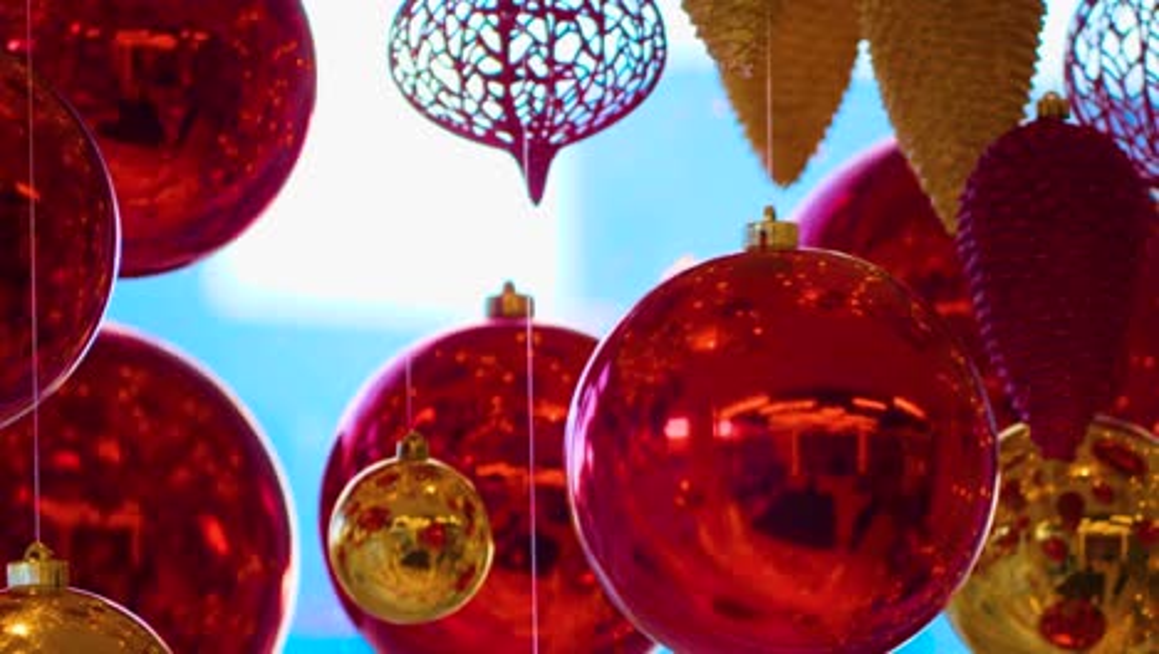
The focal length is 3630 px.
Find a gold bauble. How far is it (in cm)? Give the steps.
Position in the image: (409, 538)
Endpoints: (409, 623), (412, 432)
Apparent size = √((412 - 409)² + (623 - 432)²) = 191 px
Real size ≈ 9.2 cm
Depth = focal length × real size / apparent size = 3630 × 9.2 / 191 = 174.8 cm
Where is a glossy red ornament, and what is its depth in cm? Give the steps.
Position in the image: (897, 244)
Endpoints: (840, 169), (1014, 419)
Apparent size = √((1014 - 840)² + (419 - 169)²) = 305 px
Real size ≈ 15.1 cm
Depth = focal length × real size / apparent size = 3630 × 15.1 / 305 = 179.7 cm
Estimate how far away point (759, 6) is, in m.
1.481
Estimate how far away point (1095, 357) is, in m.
1.446
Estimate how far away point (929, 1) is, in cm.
152.2
